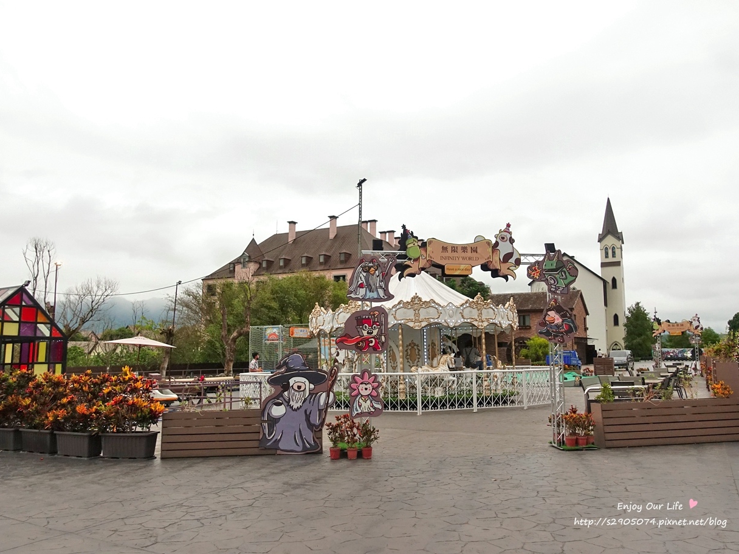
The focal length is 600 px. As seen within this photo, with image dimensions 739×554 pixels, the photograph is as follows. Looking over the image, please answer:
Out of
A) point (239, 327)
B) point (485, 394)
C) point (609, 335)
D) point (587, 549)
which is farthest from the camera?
point (609, 335)

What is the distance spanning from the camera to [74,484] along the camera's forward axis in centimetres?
810

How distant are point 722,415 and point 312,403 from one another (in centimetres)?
701

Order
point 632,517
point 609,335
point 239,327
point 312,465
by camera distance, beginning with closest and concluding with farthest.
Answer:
point 632,517
point 312,465
point 239,327
point 609,335

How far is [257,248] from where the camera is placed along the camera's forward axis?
64741 mm

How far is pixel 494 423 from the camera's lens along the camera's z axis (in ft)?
45.3

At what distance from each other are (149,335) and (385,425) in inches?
1337

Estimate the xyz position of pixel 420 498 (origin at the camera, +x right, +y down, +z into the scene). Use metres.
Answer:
(0.58, 2.54, 6.82)

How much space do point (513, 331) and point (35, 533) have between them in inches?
633

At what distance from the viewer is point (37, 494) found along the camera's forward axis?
7547mm

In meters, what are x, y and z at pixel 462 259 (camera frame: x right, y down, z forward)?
(2.31, -0.44, 14.83)

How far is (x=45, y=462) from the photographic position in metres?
9.88

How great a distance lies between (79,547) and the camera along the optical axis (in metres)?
5.34

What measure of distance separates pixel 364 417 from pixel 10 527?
17.9ft

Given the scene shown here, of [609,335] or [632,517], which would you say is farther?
[609,335]

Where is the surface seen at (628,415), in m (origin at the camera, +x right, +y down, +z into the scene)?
(4.35, 2.33, 10.00)

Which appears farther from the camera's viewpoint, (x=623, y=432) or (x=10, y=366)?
(x=10, y=366)

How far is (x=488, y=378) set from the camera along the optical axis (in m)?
17.7

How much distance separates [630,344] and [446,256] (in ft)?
200

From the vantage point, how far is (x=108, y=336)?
1848 inches

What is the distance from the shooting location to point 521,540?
521cm

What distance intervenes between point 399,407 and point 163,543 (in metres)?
11.9

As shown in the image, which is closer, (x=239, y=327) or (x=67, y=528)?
(x=67, y=528)
